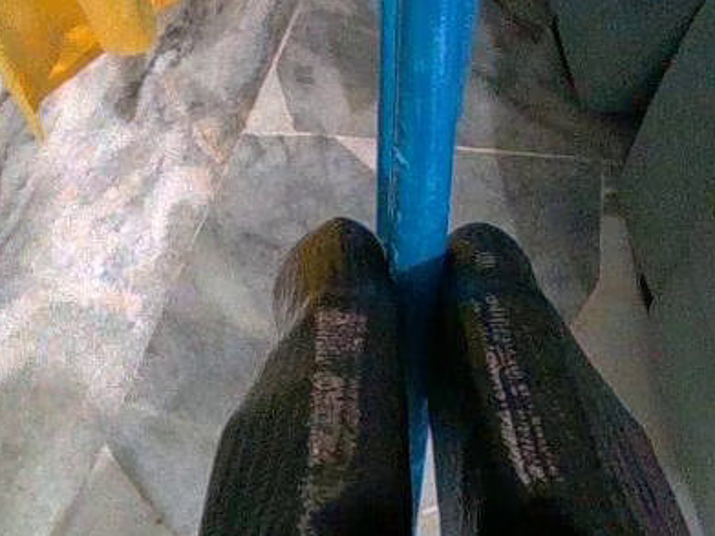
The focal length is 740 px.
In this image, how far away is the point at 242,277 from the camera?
849 mm

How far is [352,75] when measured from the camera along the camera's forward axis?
0.96 metres

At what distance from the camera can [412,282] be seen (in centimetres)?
8.6

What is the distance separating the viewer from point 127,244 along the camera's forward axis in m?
0.86

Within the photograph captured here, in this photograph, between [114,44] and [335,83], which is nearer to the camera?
[114,44]

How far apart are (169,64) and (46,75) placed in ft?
0.63

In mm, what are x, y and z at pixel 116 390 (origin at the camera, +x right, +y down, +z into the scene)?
(-259, 131, 793)

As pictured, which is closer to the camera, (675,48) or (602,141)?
(675,48)

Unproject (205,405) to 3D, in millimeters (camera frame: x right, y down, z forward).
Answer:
(-162, 145, 792)

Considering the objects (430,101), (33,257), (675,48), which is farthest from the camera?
(33,257)

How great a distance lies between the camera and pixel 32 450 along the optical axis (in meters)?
0.77

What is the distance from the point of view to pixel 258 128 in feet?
3.04

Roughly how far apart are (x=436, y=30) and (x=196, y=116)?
89.9 centimetres

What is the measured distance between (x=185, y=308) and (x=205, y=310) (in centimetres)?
2.3

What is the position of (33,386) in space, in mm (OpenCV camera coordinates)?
(-346, 127, 789)

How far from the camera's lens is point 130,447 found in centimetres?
77.2

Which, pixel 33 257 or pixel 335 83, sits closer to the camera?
pixel 33 257

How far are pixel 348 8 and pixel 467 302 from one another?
1.00 m

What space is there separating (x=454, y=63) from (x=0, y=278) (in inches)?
34.02

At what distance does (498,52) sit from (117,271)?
57.5 cm

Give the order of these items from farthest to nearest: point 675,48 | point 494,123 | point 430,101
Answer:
1. point 494,123
2. point 675,48
3. point 430,101

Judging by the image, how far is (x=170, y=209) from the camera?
87.6 cm

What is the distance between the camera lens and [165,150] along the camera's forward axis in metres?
0.91
